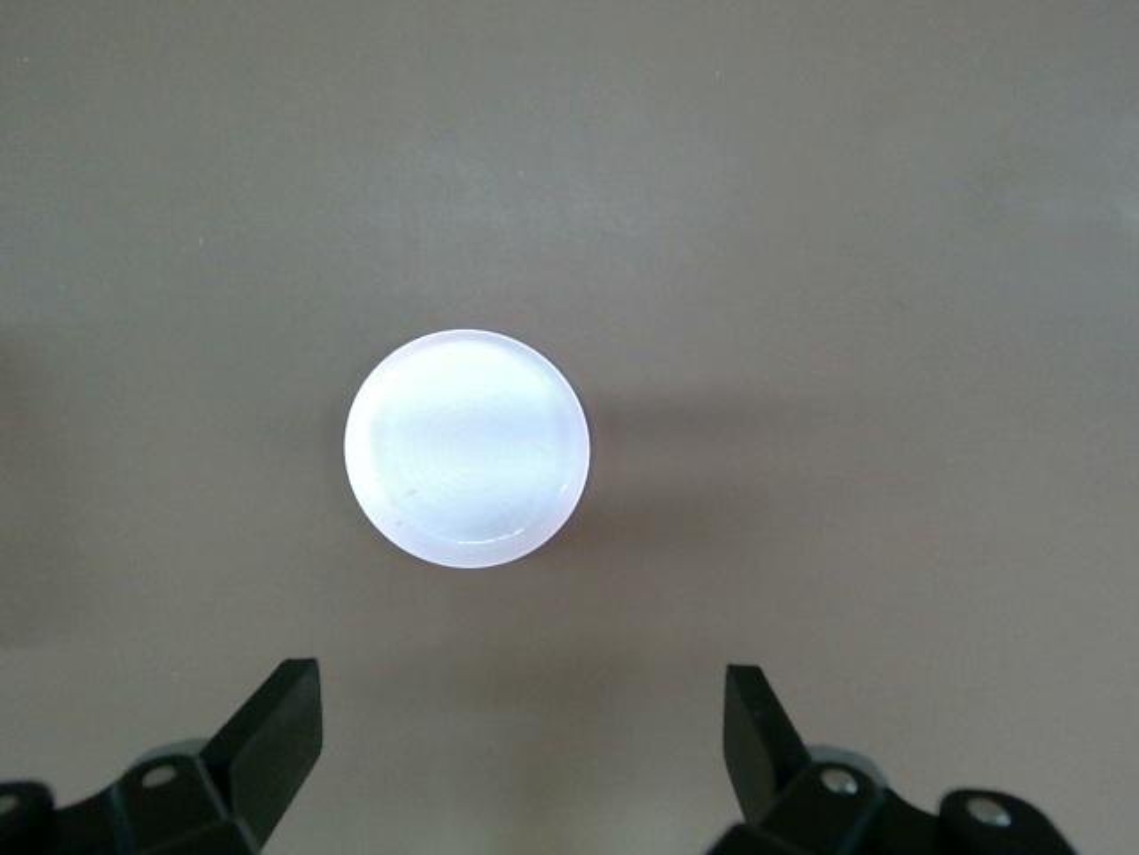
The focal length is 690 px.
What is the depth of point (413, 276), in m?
0.517
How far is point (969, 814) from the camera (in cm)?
9.5
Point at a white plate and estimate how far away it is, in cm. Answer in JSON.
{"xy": [468, 431], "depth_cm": 53.8}
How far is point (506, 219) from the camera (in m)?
0.512
